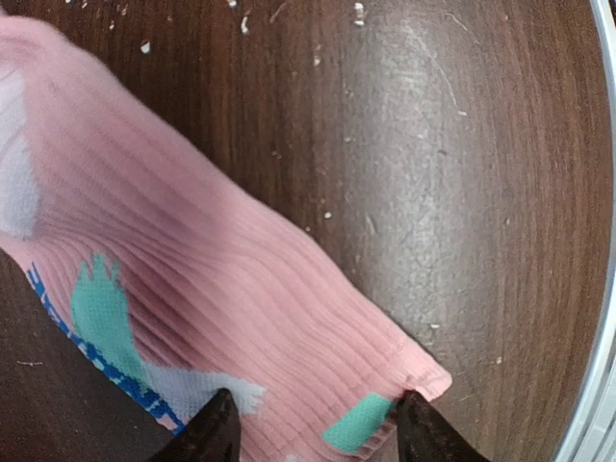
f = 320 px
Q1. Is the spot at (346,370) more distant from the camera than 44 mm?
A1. Yes

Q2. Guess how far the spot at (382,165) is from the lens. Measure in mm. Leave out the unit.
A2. 85

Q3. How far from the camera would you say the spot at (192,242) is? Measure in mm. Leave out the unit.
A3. 85

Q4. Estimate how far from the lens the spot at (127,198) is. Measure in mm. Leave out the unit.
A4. 81

